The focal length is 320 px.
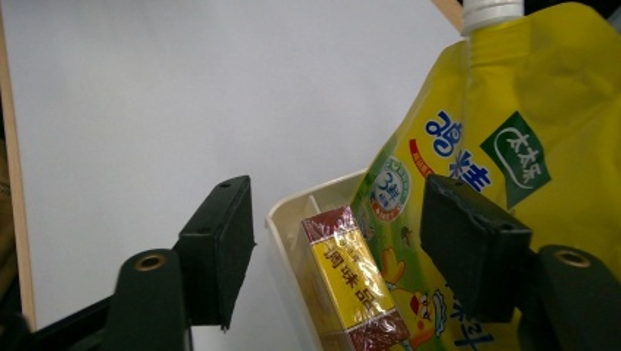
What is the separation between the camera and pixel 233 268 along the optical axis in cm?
8.0

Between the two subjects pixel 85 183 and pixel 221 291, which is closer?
pixel 221 291

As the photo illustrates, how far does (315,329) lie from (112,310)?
11.8cm

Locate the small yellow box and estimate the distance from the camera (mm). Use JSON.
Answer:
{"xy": [352, 281], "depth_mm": 128}

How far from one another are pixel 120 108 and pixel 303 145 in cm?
17.4

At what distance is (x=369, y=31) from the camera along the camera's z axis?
40.3 centimetres

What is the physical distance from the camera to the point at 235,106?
31.6cm

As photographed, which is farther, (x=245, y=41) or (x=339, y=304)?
(x=245, y=41)

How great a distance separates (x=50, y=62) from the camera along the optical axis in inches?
12.01

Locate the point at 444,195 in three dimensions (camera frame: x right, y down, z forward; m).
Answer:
(0.037, 0.005, 0.087)

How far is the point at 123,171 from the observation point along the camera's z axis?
0.267 metres

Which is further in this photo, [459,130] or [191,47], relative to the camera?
[191,47]

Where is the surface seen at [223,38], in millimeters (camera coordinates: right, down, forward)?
(-97, -154, 356)

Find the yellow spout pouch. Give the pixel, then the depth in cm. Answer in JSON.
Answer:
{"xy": [506, 154], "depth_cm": 11.9}

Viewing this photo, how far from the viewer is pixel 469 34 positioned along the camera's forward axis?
0.417 ft

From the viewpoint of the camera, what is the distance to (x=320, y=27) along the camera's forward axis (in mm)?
392

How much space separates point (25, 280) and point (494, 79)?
0.306 metres

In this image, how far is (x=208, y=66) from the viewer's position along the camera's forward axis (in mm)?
334

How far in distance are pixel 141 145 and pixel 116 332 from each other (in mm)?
267
